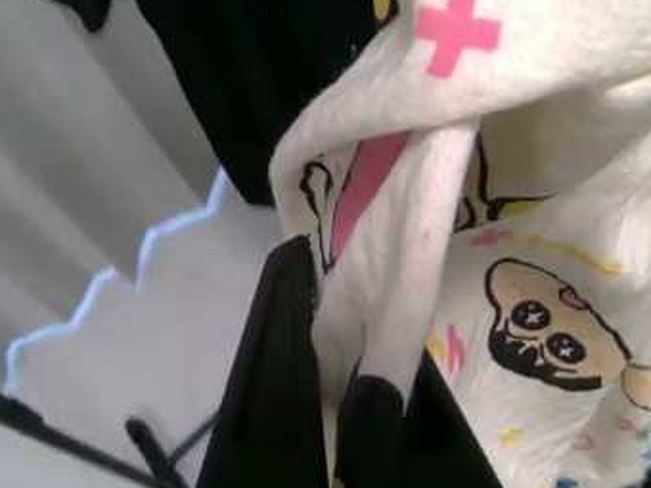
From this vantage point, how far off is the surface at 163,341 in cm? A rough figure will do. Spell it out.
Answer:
one hundred thirty-five centimetres
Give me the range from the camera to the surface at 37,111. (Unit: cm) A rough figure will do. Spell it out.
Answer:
one hundred twelve centimetres
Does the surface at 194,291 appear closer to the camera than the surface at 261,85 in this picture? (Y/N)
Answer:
N
